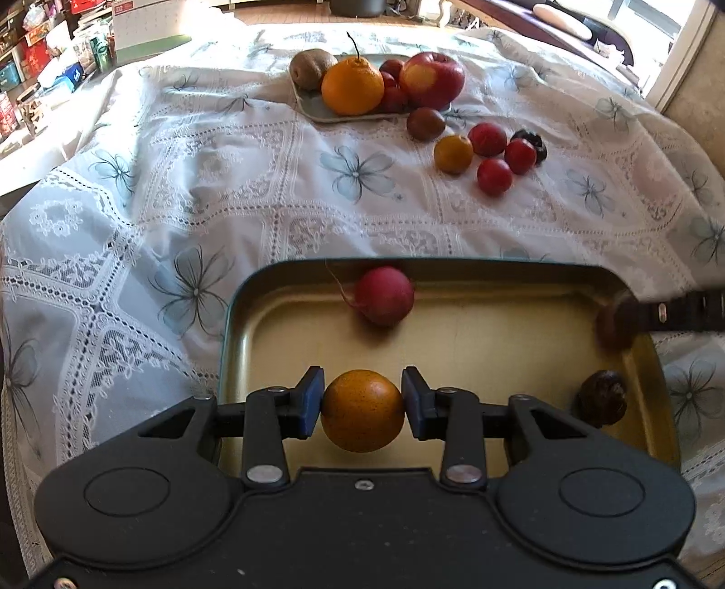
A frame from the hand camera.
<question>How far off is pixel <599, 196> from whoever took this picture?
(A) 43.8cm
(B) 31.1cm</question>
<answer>(B) 31.1cm</answer>
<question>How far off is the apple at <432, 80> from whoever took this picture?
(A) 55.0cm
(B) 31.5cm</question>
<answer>(B) 31.5cm</answer>
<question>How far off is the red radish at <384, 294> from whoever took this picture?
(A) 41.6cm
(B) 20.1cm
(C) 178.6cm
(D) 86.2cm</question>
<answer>(B) 20.1cm</answer>
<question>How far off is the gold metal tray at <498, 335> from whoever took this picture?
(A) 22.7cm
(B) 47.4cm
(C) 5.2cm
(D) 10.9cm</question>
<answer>(A) 22.7cm</answer>
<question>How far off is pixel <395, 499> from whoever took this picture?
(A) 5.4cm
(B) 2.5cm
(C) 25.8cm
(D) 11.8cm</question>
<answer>(A) 5.4cm</answer>
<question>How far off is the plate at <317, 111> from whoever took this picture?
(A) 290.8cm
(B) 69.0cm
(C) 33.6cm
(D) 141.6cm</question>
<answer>(C) 33.6cm</answer>
